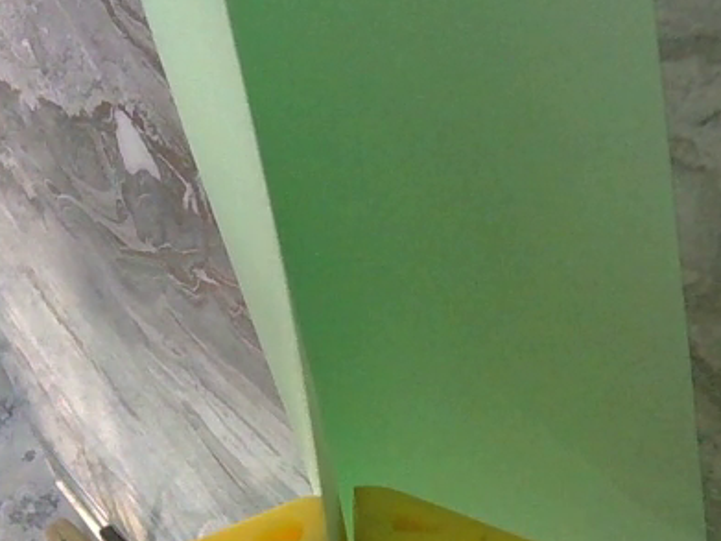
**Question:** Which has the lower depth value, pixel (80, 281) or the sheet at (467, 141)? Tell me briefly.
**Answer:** the sheet at (467, 141)

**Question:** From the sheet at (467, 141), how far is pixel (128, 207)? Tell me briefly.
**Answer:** ~141mm

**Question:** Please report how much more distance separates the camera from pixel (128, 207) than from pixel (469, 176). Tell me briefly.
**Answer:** 114mm, approximately.

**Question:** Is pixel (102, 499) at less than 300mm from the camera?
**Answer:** No.

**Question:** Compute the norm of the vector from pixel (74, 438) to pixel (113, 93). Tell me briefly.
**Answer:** Estimated: 385mm.

